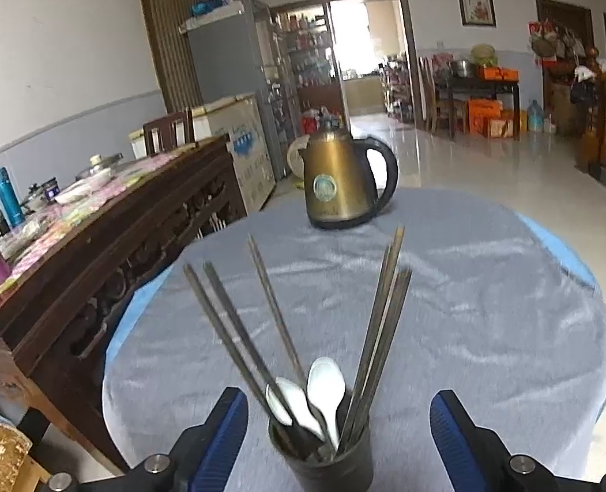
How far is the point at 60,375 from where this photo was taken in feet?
1.471

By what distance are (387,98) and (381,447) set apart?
4.980 metres

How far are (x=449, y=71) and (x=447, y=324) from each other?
401.7 centimetres

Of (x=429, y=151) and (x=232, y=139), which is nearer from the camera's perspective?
(x=232, y=139)

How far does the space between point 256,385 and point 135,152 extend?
79.95 inches

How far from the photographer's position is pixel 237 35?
2646 mm

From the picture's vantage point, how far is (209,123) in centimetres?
184.0

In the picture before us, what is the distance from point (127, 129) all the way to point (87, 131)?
0.381 metres

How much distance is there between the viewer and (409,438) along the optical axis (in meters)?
0.306

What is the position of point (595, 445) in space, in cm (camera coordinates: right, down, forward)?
(83.6, 53.7, 62.6)

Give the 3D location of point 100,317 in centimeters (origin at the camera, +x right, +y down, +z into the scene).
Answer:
(-38.4, 11.9, 57.9)

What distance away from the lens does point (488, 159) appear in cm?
289.3

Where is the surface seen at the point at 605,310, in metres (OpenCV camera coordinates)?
(0.439, 0.075, 0.372)

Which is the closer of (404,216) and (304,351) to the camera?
(304,351)

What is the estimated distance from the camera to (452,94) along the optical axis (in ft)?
11.846

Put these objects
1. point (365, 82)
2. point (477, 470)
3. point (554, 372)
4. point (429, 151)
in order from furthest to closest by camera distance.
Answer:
point (365, 82) → point (429, 151) → point (554, 372) → point (477, 470)

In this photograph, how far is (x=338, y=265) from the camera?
2.045ft

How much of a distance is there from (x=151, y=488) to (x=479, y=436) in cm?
8.6

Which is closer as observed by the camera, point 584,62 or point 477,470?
point 477,470

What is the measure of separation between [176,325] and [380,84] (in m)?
4.846

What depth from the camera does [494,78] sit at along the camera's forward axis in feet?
10.594

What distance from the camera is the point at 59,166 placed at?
1.468 metres

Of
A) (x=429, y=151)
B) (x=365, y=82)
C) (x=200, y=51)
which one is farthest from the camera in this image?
(x=365, y=82)
